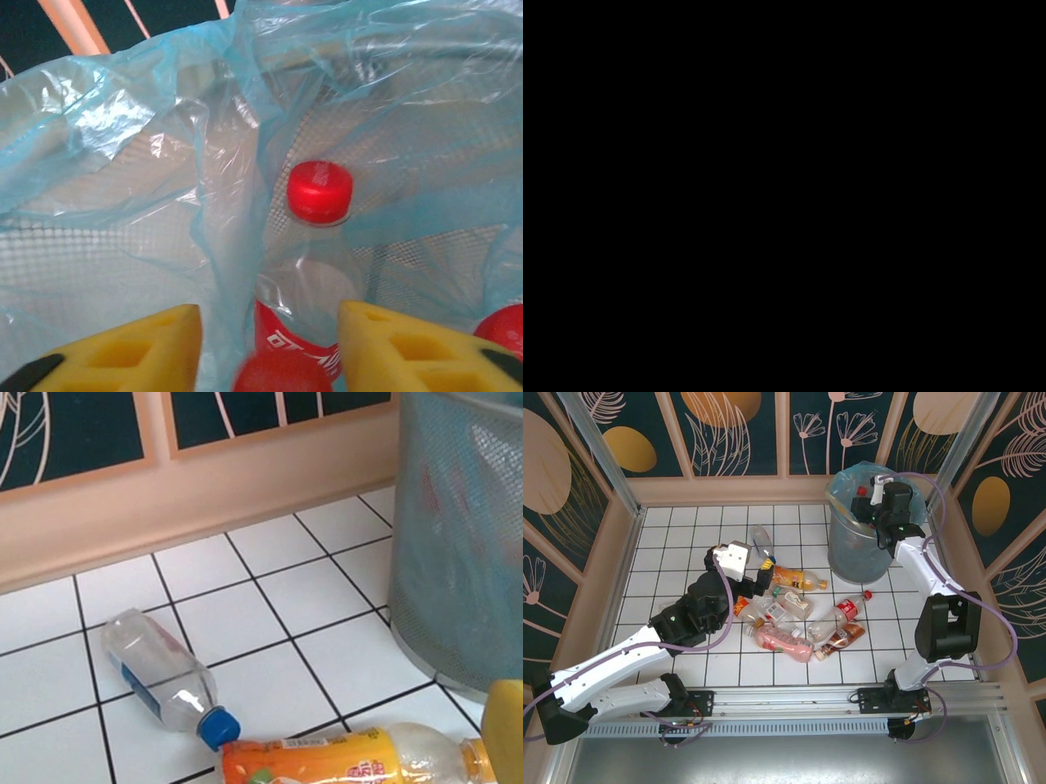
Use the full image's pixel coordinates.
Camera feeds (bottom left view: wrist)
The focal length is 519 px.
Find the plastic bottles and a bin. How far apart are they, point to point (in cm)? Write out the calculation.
Plastic bottles: at (159, 673), depth ≈ 47.0 cm
Bin: at (511, 540), depth ≈ 34.9 cm
Offset in the image plane ≈ 28.4 cm
Depth offset = 47.0 - 34.9 = 12.1 cm
Total distance = √(offset in the image plane² + depth offset²) = √(28.4² + 12.1²) = 30.9 cm
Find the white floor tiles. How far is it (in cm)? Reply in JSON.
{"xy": [41, 686], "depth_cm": 50.7}
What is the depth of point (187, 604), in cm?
58.5
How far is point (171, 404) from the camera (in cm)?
61.2
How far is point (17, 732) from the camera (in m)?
0.467
